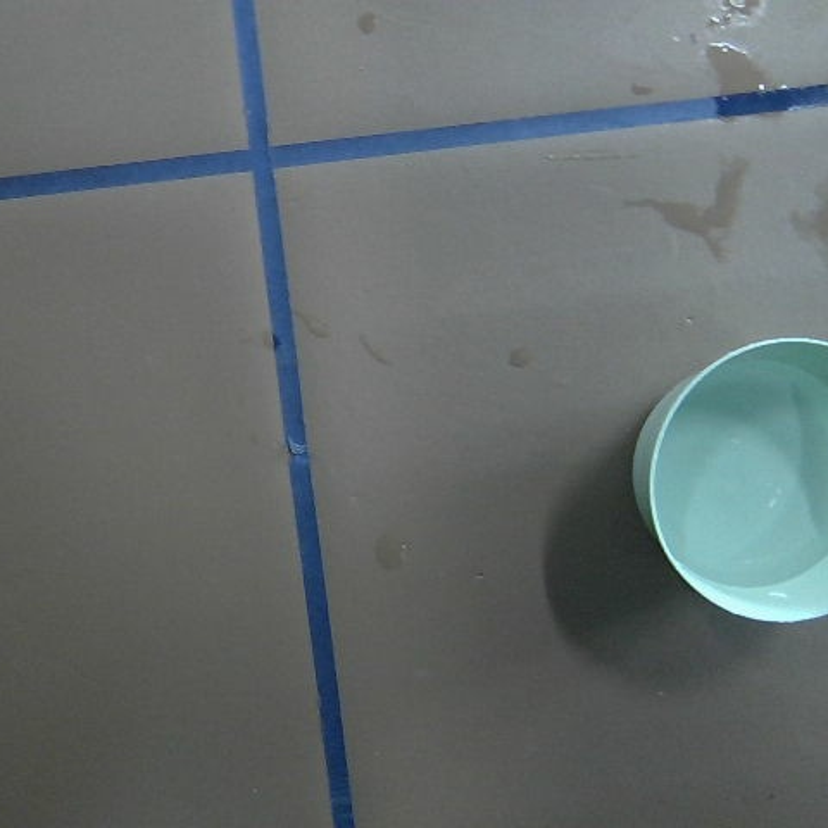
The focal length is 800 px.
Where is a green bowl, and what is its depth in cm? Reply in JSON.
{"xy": [758, 457], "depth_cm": 37.0}
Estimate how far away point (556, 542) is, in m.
0.372
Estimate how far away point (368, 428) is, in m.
0.366
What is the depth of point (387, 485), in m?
0.367
